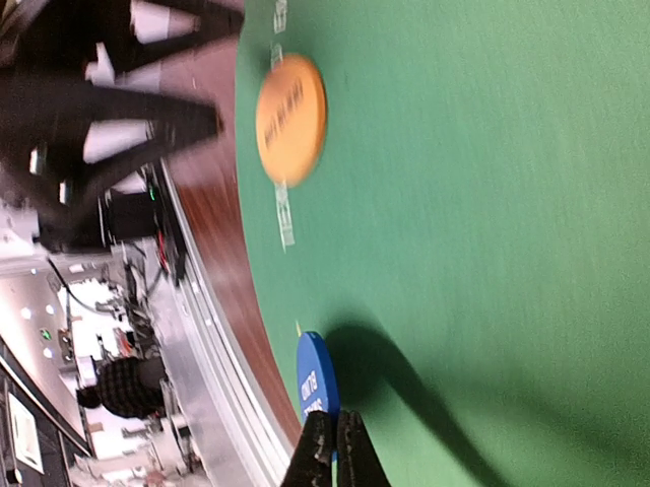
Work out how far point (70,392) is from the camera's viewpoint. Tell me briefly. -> Looks like 100.4 inches.
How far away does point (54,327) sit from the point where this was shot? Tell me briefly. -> Roughly 103.9 inches.
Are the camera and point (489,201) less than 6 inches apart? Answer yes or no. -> Yes
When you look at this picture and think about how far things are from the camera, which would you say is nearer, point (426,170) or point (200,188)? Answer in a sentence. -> Pretty sure it's point (426,170).
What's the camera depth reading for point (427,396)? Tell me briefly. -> About 3.6 inches.
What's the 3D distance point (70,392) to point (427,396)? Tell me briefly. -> Straight line: 154.0 inches.
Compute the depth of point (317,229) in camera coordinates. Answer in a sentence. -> I'd estimate 4.9 inches.
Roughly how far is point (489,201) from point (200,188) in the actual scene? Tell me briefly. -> Roughly 9.0 inches in a straight line.
